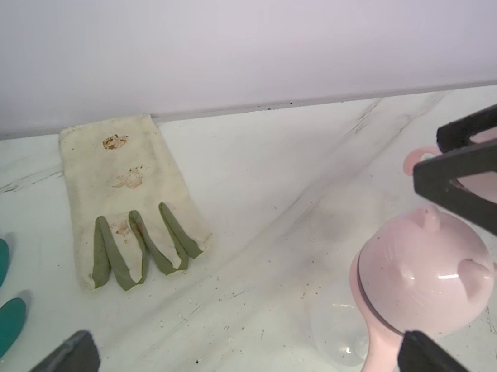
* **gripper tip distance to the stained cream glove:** 12.7 in.
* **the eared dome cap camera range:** 6.4 in.
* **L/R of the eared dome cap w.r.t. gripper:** Right.
